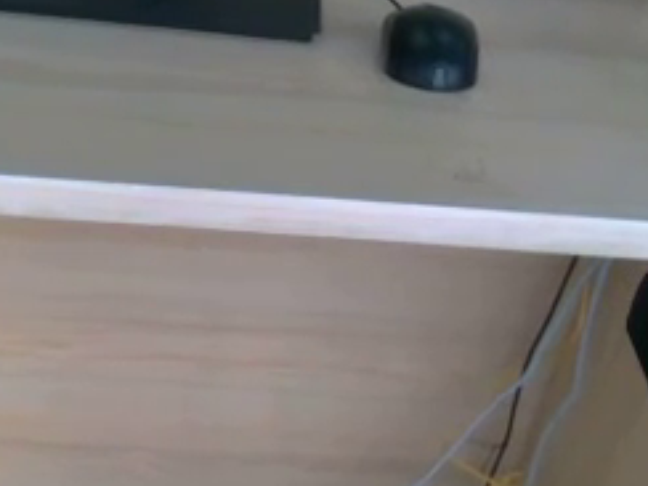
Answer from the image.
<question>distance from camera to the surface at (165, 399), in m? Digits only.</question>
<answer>1.007</answer>
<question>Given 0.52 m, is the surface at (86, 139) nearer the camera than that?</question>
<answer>yes</answer>
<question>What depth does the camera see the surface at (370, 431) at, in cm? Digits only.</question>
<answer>105.4</answer>
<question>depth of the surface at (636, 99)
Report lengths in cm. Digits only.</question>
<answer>51.3</answer>
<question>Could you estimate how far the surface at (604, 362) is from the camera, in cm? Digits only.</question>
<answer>91.0</answer>
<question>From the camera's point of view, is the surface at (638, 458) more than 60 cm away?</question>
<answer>yes</answer>
